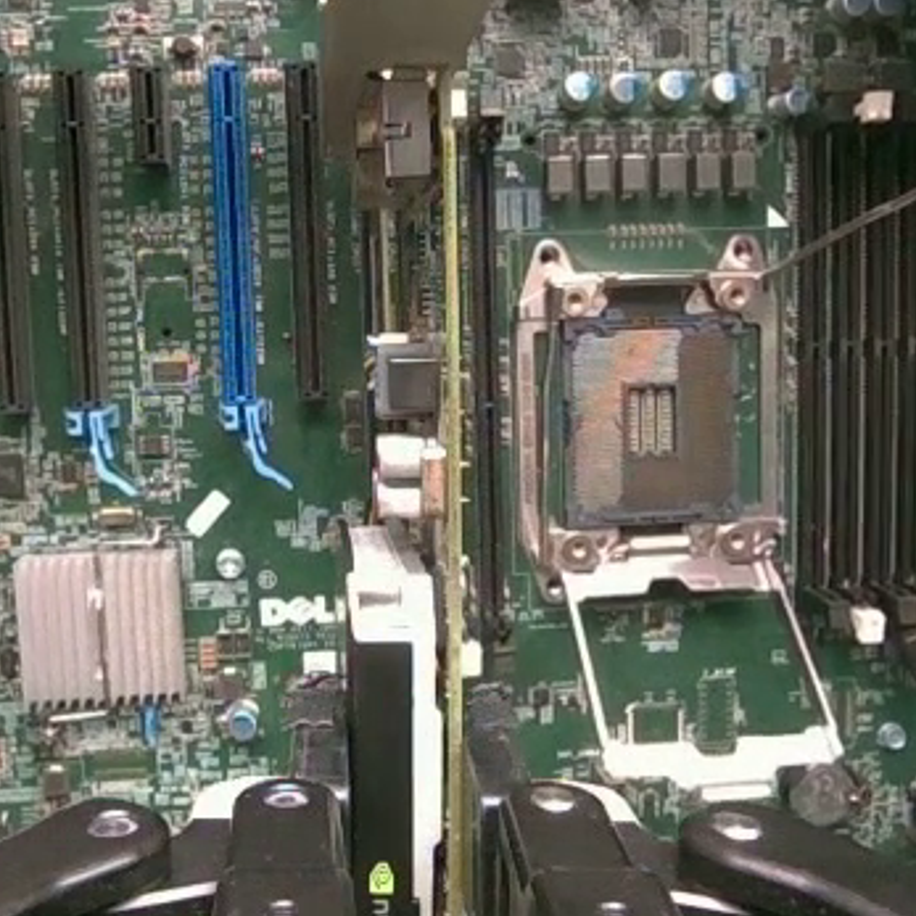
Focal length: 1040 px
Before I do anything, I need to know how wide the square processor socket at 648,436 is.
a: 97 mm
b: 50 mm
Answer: b
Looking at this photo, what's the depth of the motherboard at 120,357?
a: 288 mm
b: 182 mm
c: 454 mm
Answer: a
